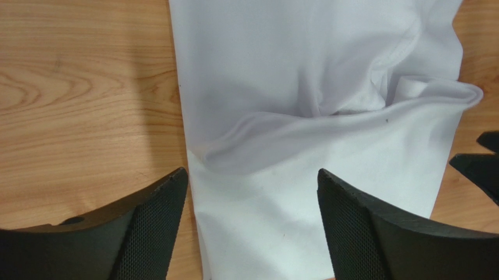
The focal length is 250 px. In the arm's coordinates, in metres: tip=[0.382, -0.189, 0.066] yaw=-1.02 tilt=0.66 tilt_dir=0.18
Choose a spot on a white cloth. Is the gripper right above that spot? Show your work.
White cloth: at (321, 88)
Spot straight below the gripper: (235, 152)
Error right in the picture: about 0.068 m
Error up in the picture: about 0.046 m
Picture right, in the arm's axes = (cos(yaw), sin(yaw)) = (cos(-1.02), sin(-1.02)) = (0.523, -0.852)
Picture up, in the arm's axes = (-sin(yaw), cos(yaw)) = (0.852, 0.523)
Move = error right * picture right + error up * picture up = 0.068 * (0.523, -0.852) + 0.046 * (0.852, 0.523) = (0.075, -0.034) m
New position = tip + move = (0.382, -0.189) + (0.075, -0.034) = (0.457, -0.223) m
Length of the move = sqrt(0.075^2 + (-0.034)^2) = 0.082 m
Lined up (within 0.02 m)? 0.082 >= 0.02, so no
